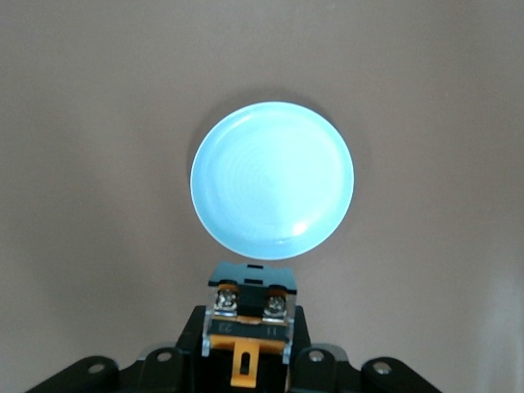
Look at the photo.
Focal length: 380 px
What distance separates the blue plate at pixel <272, 179> from the switch at pixel <246, 334> (centimeters)?
Answer: roughly 32.8 cm
I'd like to know the width of the blue plate at pixel <272, 179>. (Unit: centimeters)
Answer: Close to 18.5 cm.
Of the two, the switch at pixel <246, 334> and the blue plate at pixel <272, 179>, which is closest to the camera?
Answer: The switch is in front.
